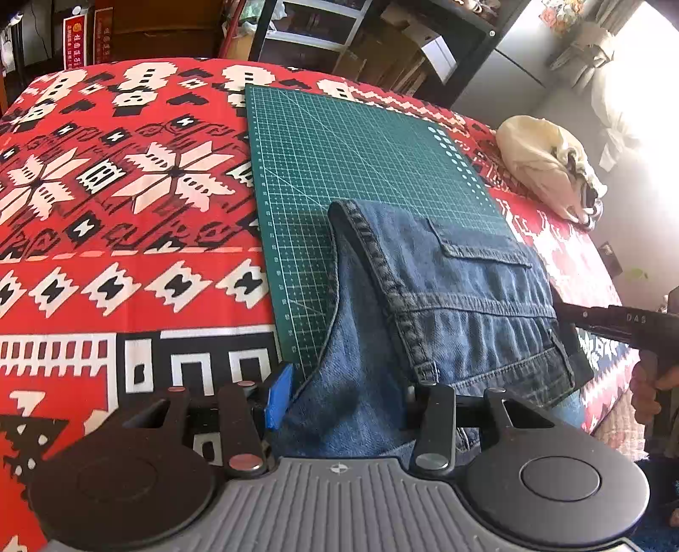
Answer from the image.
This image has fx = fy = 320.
> Q: distance between the green gridded cutting mat near [339, 161] and the point at [476, 59]? (in inches) Digits only.
54.6
> Depth-wise, which is further back, the cream bundled garment near [547, 165] or the point at [217, 54]?
point at [217, 54]
> the camera and the green gridded cutting mat near [339, 161] less than 5.6in apart? Yes or no?
no
> How far away from the viewer does the point at [232, 209] sit? (in inches) Digits only.
8.5
> Depth of the point at [497, 408] from the viewer? (in inches) Digits only.
3.1
